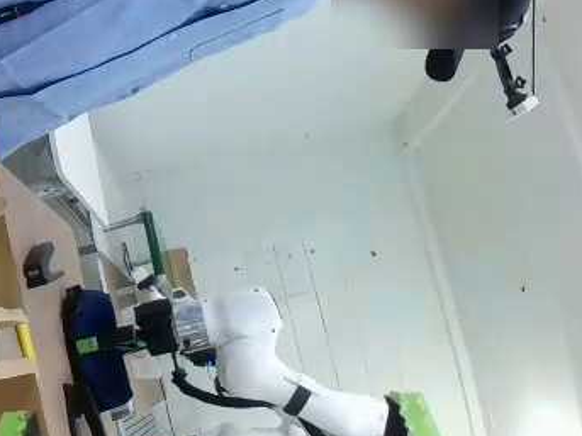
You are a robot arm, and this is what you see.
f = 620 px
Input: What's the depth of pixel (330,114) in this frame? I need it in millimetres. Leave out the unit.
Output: 3557
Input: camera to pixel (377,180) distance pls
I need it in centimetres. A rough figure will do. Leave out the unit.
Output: 374
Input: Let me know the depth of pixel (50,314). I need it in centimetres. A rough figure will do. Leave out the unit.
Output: 88
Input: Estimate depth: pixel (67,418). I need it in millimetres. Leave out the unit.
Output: 830
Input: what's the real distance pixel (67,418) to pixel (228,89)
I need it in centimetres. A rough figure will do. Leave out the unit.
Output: 250
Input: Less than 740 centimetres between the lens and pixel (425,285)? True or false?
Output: True
